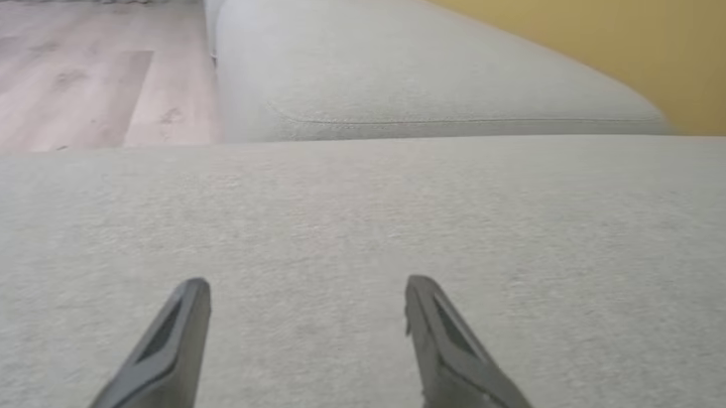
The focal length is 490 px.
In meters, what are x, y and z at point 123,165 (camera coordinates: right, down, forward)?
(-0.153, -0.025, 0.305)

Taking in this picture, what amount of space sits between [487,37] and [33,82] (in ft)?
5.036

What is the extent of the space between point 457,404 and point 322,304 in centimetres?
12.4

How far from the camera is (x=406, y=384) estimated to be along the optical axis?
168mm

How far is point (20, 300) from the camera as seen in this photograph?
18.2cm

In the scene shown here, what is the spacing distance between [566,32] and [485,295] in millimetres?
877

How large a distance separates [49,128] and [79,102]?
22.2 cm

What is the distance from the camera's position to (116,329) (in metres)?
0.174

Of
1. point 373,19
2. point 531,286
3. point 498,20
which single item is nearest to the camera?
point 531,286

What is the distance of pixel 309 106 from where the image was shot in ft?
1.874

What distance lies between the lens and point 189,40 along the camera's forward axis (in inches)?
90.88

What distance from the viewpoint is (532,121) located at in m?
0.621

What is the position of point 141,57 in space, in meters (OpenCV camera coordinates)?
(-0.903, -0.600, 1.985)

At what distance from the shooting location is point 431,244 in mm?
245

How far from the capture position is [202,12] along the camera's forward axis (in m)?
2.991

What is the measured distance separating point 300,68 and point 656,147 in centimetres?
41.1

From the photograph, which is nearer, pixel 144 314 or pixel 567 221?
pixel 144 314

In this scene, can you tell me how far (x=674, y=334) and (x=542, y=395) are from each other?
0.074 metres

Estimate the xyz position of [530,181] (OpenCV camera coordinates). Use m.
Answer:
(0.105, -0.013, 0.327)

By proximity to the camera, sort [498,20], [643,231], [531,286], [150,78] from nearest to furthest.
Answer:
1. [531,286]
2. [643,231]
3. [498,20]
4. [150,78]

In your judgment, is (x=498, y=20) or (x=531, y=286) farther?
(x=498, y=20)

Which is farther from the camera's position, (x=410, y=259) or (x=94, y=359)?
(x=410, y=259)

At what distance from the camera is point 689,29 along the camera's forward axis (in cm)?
72.6
